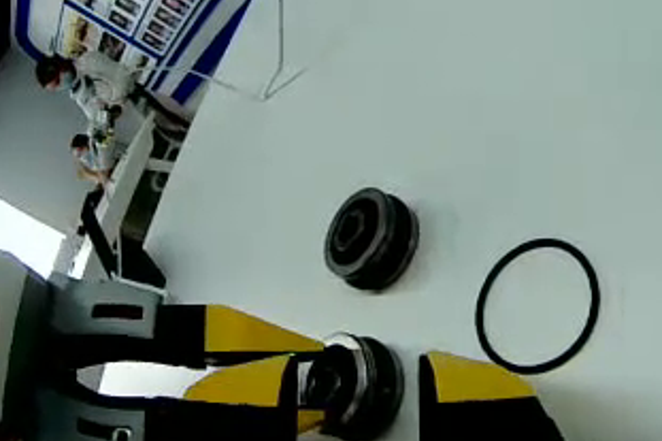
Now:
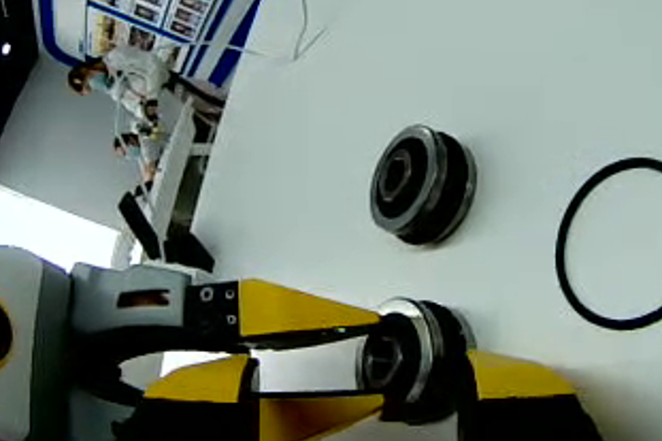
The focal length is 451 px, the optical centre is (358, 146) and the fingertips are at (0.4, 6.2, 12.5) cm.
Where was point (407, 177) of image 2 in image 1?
[359, 232]
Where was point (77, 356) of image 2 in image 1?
[47, 356]
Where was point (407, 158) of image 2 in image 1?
[361, 216]
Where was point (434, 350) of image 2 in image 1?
[368, 378]
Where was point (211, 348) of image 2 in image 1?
[173, 361]
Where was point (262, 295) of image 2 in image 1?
[226, 319]
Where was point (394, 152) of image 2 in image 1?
[350, 209]
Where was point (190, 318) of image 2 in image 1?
[159, 332]
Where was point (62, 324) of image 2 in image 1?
[38, 325]
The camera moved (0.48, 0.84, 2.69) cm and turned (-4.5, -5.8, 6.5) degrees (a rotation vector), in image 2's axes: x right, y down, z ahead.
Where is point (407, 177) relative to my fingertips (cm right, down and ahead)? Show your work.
Match in image 1: (359, 232)
Lens distortion: small
Corrected for the turn = (359, 232) rotated by (4.5, 5.8, -6.5) degrees = (412, 193)
Disparity in y = 193 - 177 = 16 px
Pixels from centre = 193 - 146 = 47 px
Depth = (focal length * move down - pixels from centre * move ahead) / disparity = (451 * 0.84 - 47 * 2.69) / 16 = (378.84 - 126.43) / 16 = 252.41 / 16 = 15.8 cm
Right of the camera = (x - centre x) * depth / focal length = (407 - 358) * 15.8 / 451 = 1.7 cm
Down from the camera = (y - centre y) * depth / focal length = (177 - 146) * 15.8 / 451 = 1.1 cm
Offset = (right, down, depth) - fingertips = (1.7, 1.1, 15.8) - (0.4, 6.2, 12.5) = (1.3, -5.1, 3.3) cm
Would the fingertips close on that exact spot? no
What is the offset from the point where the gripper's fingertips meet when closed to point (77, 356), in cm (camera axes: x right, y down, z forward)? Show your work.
Match in image 1: (47, 356)
Lens distortion: too large to triangulate
Depth ≈ 14.6 cm
Right of the camera ≈ -11.6 cm
Down from the camera ≈ 8.7 cm
Offset = (right, down, depth) - fingertips = (-11.6, 8.7, 14.6) - (0.4, 6.2, 12.5) = (-12.0, 2.5, 2.1) cm
Would the fingertips close on that exact spot? no
